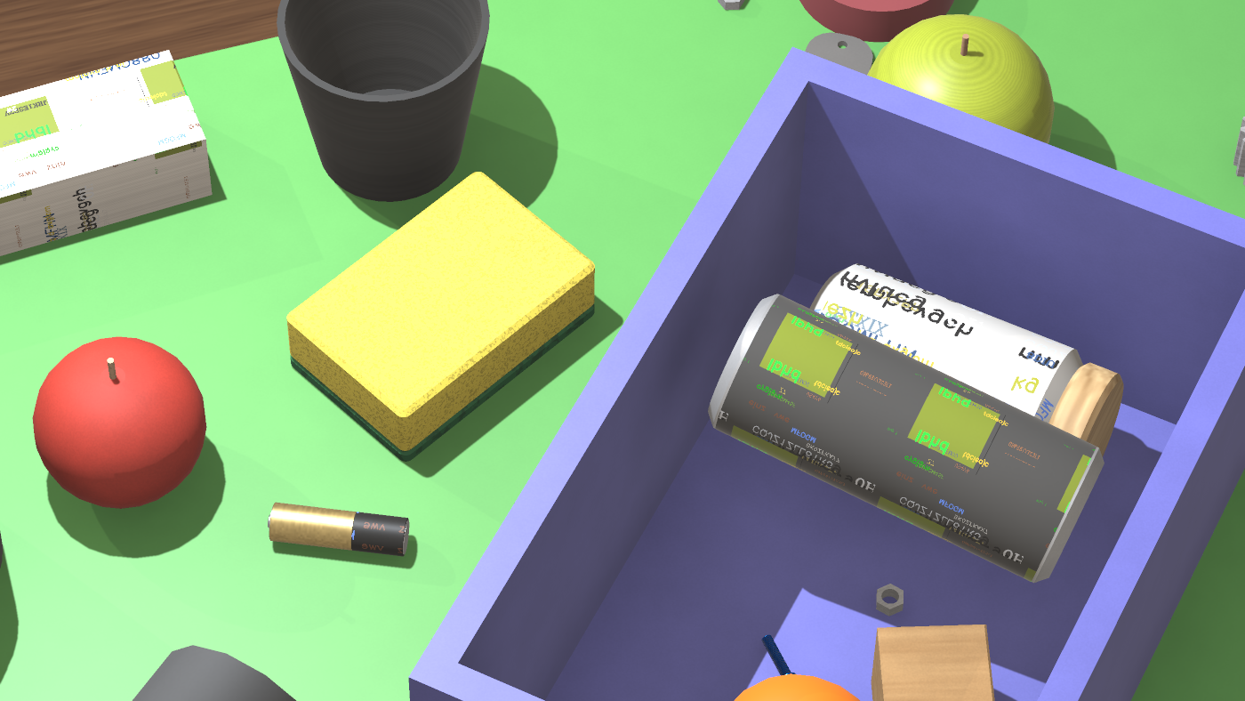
estimated depth of the bolt @ 775,656 (metres): 1.5
the sponge @ 441,315 depth (from camera) (metres): 1.6
pixel 1112,564 range from camera (metres): 1.4
the nut @ 890,592 distance to camera (metres): 1.5
distance the sponge @ 441,315 to the nut @ 890,592 (metres): 0.2
the can @ 904,437 z-depth (metres): 1.5
pixel 343,696 depth value (metres): 1.5
camera-to-pixel 143,362 distance (metres): 1.5
